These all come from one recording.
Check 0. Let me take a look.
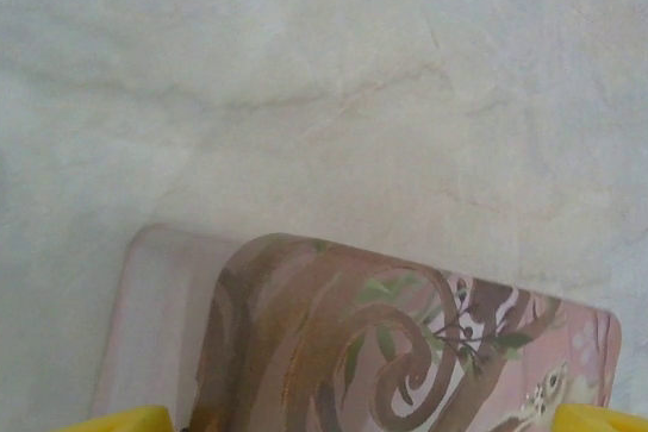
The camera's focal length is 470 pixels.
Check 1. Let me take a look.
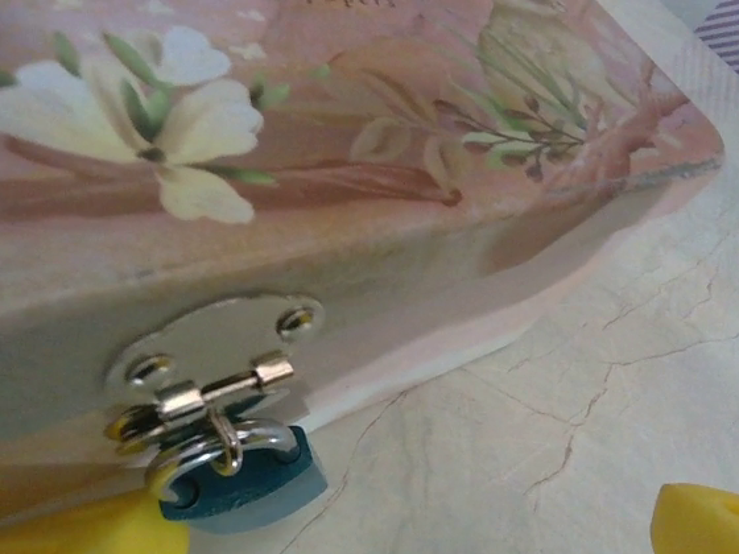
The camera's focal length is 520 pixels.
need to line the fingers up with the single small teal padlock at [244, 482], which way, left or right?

left

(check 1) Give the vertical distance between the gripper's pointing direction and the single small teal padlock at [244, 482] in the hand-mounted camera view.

up: 1.1 centimeters

